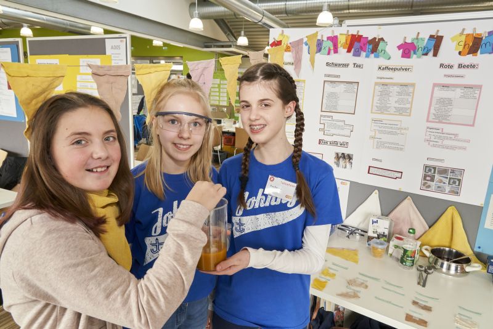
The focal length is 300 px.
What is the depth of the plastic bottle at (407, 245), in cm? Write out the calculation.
Endpoints: (412, 227), (407, 267)
True size ≈ 23.4 cm
Size in pixels = √((412 − 407)² + (267 − 227)²) = 40 px
Depth = focal length × true size / size in pixels = 300 × 23.4 / 40 = 175.5 cm
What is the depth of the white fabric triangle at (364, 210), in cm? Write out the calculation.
Endpoints: (343, 224), (378, 190)
True size ≈ 35.1 cm
Size in pixels = √((378 − 343)² + (224 − 190)²) = 49 px
Depth = focal length × true size / size in pixels = 300 × 35.1 / 49 = 214.9 cm
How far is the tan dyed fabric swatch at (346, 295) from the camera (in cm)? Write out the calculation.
Endpoints: (336, 294), (359, 295)
True size ≈ 11.3 cm
Size in pixels = √((359 − 336)² + (295 − 294)²) = 23 px
Depth = focal length × true size / size in pixels = 300 × 11.3 / 23 = 147.4 cm
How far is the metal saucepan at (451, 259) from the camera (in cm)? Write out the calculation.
Endpoints: (421, 249), (481, 269)
True size ≈ 36.7 cm
Size in pixels = √((481 − 421)² + (269 − 249)²) = 63 px
Depth = focal length × true size / size in pixels = 300 × 36.7 / 63 = 174.8 cm
